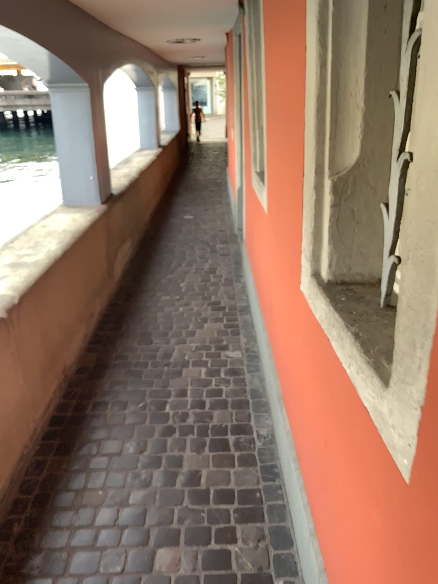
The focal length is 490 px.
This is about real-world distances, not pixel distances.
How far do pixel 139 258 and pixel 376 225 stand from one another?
3496 mm

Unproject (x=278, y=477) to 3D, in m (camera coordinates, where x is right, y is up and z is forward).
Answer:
(0.24, -0.75, 1.94)

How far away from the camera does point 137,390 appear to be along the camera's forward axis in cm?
259

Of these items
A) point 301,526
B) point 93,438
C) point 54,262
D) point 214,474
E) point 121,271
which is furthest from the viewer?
point 121,271

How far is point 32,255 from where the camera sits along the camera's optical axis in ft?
8.66

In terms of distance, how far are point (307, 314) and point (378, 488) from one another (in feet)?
2.13

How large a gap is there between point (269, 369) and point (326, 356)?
61.4 inches

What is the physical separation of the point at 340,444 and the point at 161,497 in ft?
3.43

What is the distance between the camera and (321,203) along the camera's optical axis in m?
1.30

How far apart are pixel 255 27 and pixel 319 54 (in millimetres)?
1534

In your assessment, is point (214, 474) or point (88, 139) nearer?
point (214, 474)

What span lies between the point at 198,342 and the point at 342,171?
196 centimetres

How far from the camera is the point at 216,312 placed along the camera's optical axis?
11.3 ft

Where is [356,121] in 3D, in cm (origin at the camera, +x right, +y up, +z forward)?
(34, 40, 120)

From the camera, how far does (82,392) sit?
2.58 metres

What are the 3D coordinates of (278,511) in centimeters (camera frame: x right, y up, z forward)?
(22, -83, 181)

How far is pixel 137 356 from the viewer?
2916 millimetres

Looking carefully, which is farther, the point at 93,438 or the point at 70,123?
the point at 70,123

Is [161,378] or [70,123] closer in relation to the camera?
[161,378]

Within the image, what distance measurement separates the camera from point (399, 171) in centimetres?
109

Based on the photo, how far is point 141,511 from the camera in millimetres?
1853

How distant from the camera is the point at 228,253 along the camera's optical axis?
183 inches

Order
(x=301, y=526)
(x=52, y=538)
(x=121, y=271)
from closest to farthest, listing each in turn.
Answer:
1. (x=301, y=526)
2. (x=52, y=538)
3. (x=121, y=271)
